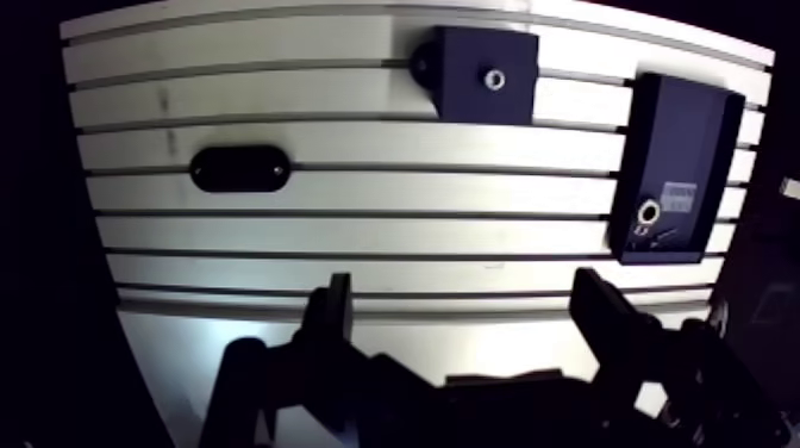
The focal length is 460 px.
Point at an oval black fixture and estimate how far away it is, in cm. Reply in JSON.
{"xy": [238, 168], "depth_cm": 42.0}
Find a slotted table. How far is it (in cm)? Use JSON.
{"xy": [357, 235], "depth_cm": 47.2}
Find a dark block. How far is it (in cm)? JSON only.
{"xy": [458, 75], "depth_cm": 32.8}
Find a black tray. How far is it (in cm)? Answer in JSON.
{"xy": [688, 119], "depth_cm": 40.1}
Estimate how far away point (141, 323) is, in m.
0.52
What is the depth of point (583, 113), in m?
0.41
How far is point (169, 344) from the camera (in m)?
0.53
